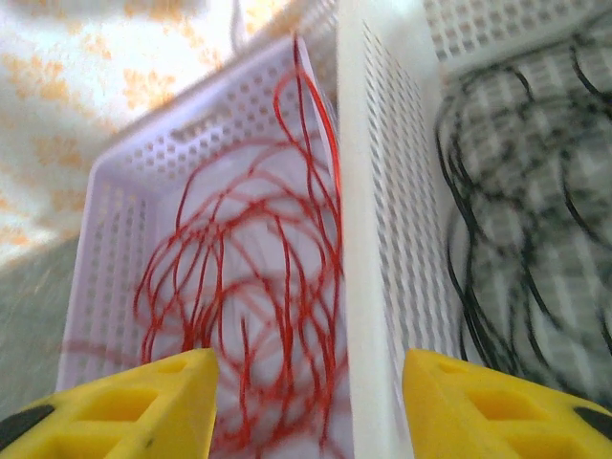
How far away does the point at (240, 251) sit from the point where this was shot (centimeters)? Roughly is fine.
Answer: 34
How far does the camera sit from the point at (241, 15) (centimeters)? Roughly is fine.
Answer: 30
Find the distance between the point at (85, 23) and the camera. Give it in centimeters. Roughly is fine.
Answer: 29
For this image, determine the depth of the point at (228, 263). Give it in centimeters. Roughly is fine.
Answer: 34
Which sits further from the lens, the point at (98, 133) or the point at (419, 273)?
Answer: point at (98, 133)
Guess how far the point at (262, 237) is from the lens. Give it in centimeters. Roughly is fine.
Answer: 34
